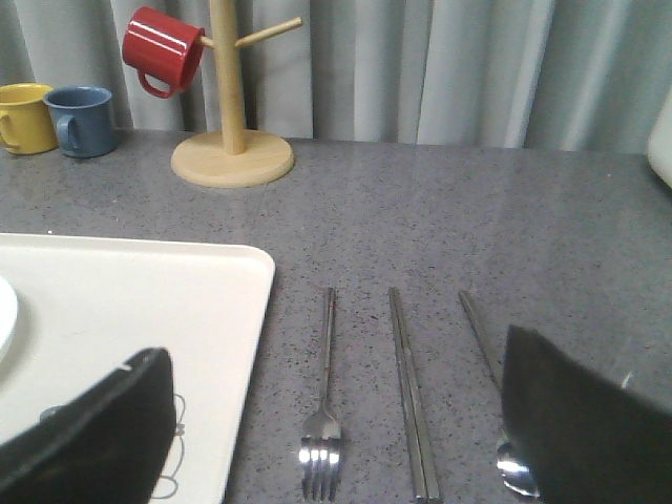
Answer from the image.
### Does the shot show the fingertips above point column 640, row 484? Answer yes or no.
yes

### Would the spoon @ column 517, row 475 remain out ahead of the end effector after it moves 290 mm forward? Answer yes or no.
no

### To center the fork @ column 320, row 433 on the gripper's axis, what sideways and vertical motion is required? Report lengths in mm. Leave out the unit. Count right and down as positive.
(-12, 159)

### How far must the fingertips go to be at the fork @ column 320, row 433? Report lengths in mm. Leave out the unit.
231

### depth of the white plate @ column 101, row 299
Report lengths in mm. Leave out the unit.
424

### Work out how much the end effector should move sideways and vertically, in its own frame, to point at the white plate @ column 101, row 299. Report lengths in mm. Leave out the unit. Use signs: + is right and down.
(-194, 124)

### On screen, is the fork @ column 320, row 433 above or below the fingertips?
below

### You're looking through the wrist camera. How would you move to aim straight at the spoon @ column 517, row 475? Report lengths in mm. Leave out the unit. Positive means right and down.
(105, 168)

